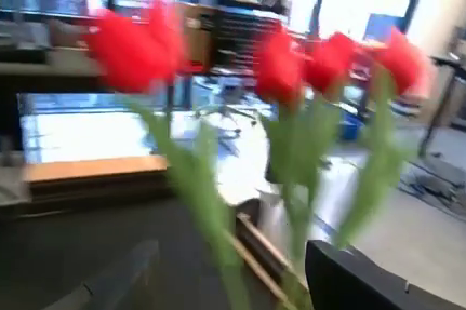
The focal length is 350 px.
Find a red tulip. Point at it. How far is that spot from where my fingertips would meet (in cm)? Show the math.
Where the fingertips would meet: at (241, 254), depth ≈ 10.9 cm
Red tulip: at (279, 59), depth ≈ 19.0 cm
Forward = object depth - fingertip depth = 19.0 - 10.9 = 8.1 cm
Right of the fingertips ≈ 2.8 cm
Down from the fingertips ≈ -9.2 cm
Straight-line distance = √(forward² + right² + down²) = √(8.1² + 2.8² + (-9.2)²) = 12.6 cm
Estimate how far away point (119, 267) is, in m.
0.084
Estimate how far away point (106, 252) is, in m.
0.468
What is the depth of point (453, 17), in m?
3.405
